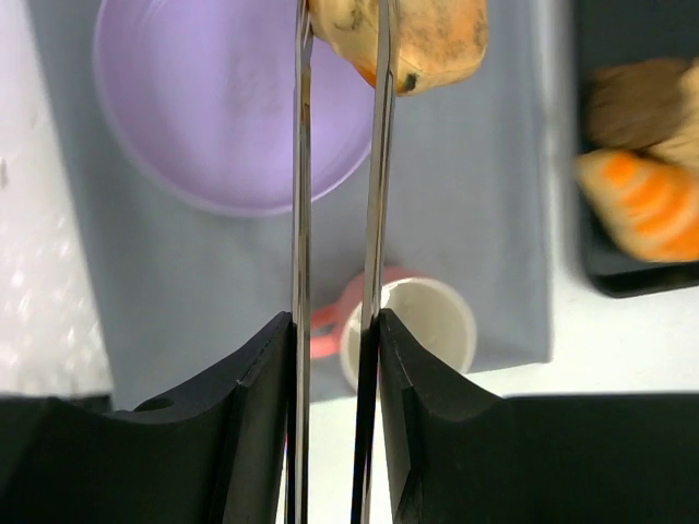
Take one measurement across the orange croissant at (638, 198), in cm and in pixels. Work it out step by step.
Real size: about 8.1 cm
Edges: (638, 157), (638, 258)
Size in the image = 258 - 157 = 101 px
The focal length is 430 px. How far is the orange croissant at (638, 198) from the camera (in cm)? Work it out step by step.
Distance from the camera = focal length * real size / size in the image = 430 * 8.1 / 101 = 34.5 cm
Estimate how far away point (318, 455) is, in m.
0.371
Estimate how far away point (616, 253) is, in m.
0.377
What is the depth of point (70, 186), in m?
0.312
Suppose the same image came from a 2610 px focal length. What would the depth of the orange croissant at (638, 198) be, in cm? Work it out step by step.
Distance from the camera = focal length * real size / size in the image = 2610 * 8.1 / 101 = 209.3 cm
